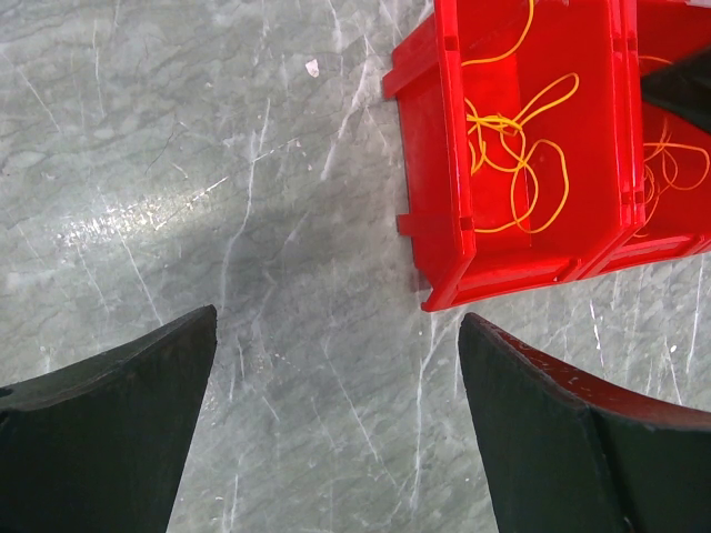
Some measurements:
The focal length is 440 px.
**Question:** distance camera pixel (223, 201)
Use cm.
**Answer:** 26.0 cm

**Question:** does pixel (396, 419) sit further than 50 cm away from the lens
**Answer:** no

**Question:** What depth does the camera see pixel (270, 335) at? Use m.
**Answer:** 0.276 m

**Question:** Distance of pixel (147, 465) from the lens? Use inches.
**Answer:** 4.0 in

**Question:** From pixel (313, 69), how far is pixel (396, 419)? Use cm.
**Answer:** 24.2 cm

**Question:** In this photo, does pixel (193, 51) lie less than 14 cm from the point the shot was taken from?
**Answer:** no

